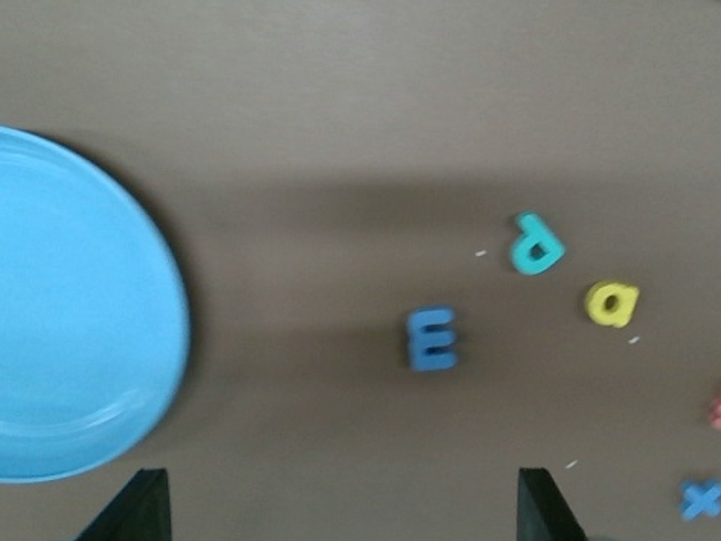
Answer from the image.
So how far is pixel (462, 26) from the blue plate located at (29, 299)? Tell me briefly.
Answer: The straight-line distance between pixel (462, 26) and the blue plate located at (29, 299) is 27.3cm.
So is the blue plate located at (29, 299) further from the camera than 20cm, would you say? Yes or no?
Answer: Yes.
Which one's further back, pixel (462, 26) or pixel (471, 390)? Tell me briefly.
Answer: Of pixel (462, 26) and pixel (471, 390), the camera is farther from pixel (471, 390).
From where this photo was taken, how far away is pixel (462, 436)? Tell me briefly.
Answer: Seen from the camera, pixel (462, 436) lies at a depth of 36.0cm.
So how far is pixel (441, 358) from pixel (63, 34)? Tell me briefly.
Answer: The Euclidean distance from pixel (441, 358) to pixel (63, 34) measures 26.1cm.
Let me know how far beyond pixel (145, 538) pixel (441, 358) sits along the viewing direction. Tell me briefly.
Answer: Compared with pixel (145, 538), pixel (441, 358) is farther from the lens by 19.9cm.
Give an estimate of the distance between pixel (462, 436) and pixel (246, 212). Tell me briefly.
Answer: A string stretched from pixel (462, 436) to pixel (246, 212) would measure 18.6cm.
